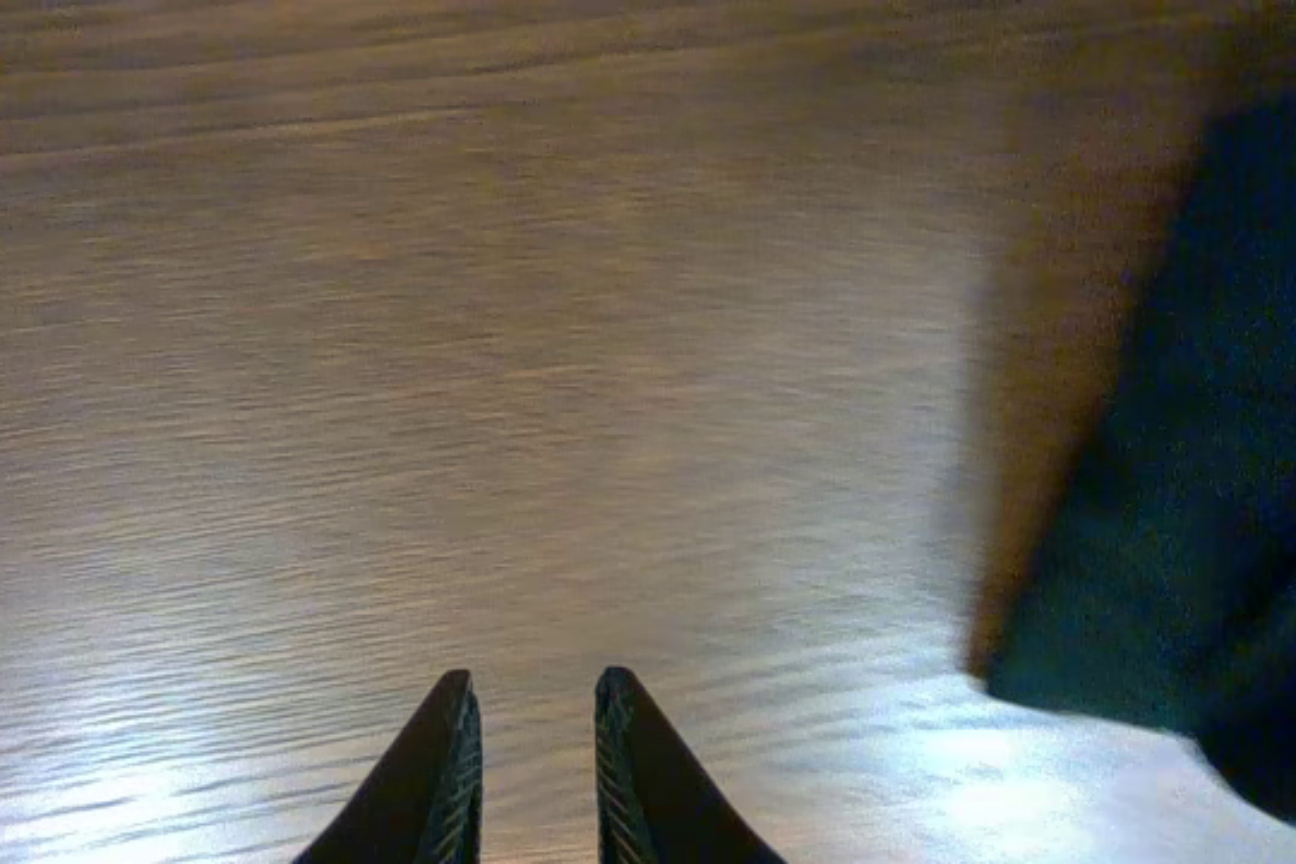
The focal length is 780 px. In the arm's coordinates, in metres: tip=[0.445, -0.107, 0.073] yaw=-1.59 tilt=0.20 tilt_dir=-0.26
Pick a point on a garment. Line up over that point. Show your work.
Garment: at (1158, 634)
Going straight down, the gripper lands at: (523, 491)
Offset right in the image: about 0.155 m
Offset up in the image: about -0.038 m
Image right, in the arm's axes = (cos(yaw), sin(yaw)) = (cos(-1.59), sin(-1.59)) = (-0.019, -1.000)
Image up, in the arm's axes = (-sin(yaw), cos(yaw)) = (1.000, -0.019)
Move = offset right * image right + offset up * image up = 0.155 * (-0.019, -1.000) + (-0.038) * (1.000, -0.019) = (-0.041, -0.154) m
Target = tip + move = (0.445, -0.107) + (-0.041, -0.154) = (0.404, -0.261) m
Distance to move = sqrt((-0.041)^2 + (-0.154)^2) = 0.159 m
Lined up already (within 0.02 m)? 0.159 >= 0.02, so no
